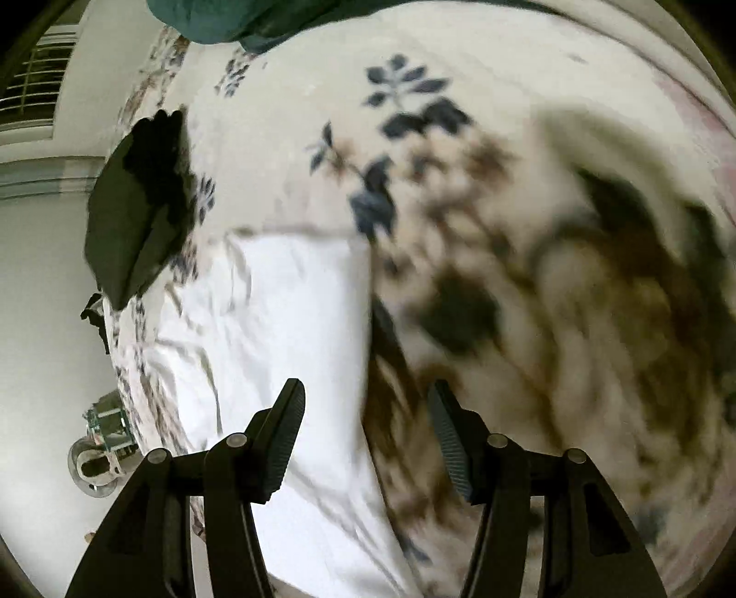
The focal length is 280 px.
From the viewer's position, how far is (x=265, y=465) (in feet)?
0.216

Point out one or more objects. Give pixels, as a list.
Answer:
- dark folded cloth (137,207)
- dark green cloth (221,18)

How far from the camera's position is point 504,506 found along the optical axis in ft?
0.149

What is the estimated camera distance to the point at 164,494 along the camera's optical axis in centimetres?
4.5

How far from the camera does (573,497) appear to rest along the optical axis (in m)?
0.043

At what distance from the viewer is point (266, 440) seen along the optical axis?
0.074 m

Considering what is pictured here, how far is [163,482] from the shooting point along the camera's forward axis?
0.049 meters

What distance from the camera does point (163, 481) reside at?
49 mm

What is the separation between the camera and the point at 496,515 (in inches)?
1.72

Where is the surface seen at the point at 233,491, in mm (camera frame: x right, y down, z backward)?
(-32, 44, -51)
